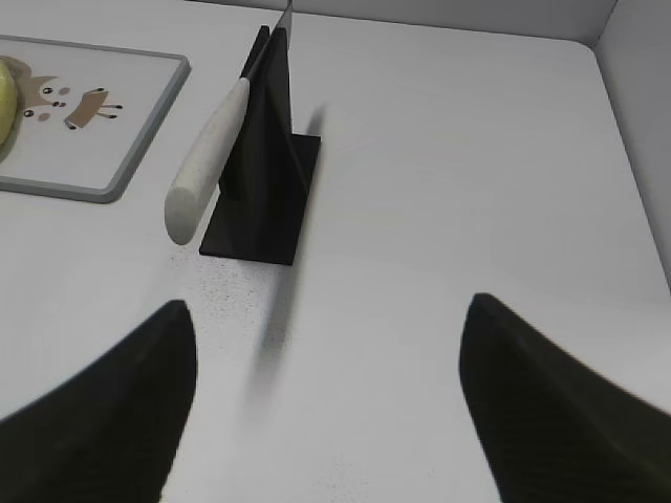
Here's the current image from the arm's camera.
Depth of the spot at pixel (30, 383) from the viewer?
approx. 35.1 cm
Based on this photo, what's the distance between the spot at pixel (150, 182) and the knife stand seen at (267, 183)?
approx. 12.7 cm
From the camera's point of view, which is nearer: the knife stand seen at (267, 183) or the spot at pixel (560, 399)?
the spot at pixel (560, 399)
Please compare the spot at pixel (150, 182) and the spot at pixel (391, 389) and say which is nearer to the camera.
the spot at pixel (391, 389)
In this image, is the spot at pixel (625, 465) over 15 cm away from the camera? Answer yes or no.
no
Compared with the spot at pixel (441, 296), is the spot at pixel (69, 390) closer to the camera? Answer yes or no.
yes
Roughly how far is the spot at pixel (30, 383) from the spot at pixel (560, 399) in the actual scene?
approx. 37.3 cm
